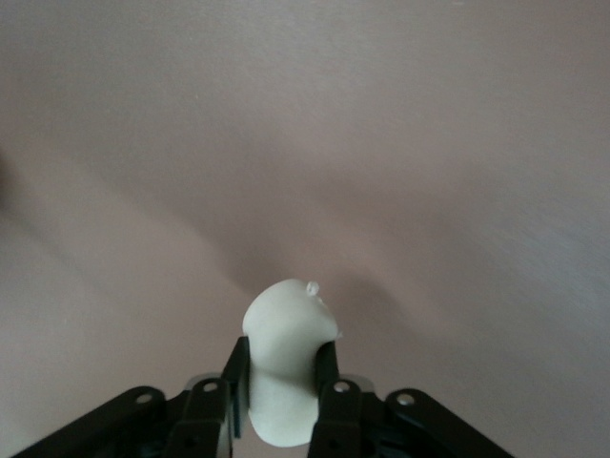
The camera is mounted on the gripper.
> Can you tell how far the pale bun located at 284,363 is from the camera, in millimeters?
Around 139 millimeters
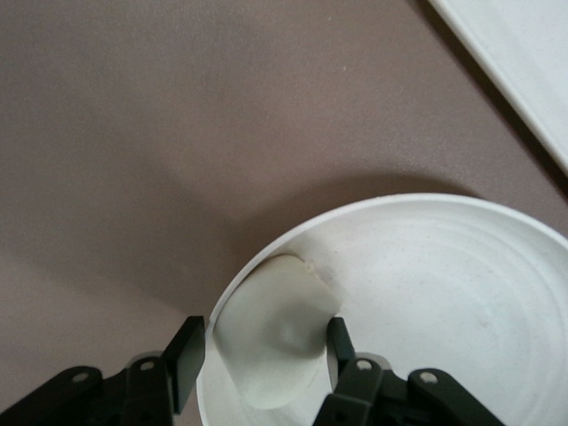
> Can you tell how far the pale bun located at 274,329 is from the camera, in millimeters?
Around 140 millimeters
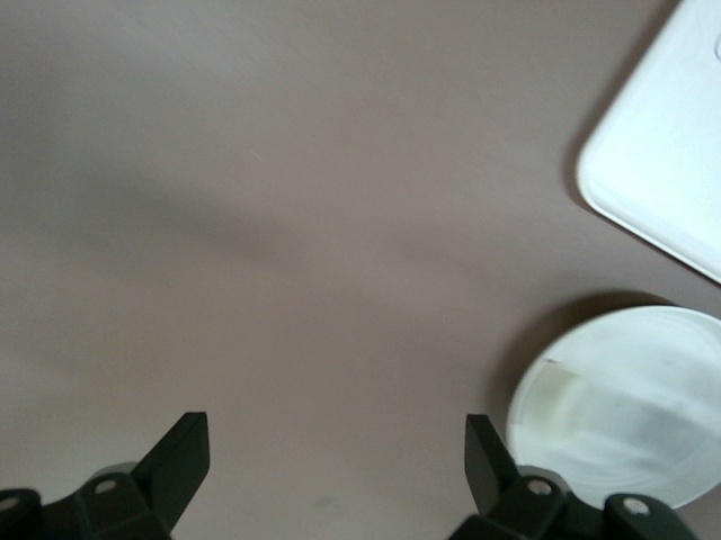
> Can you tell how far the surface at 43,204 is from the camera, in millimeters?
Around 323 millimeters
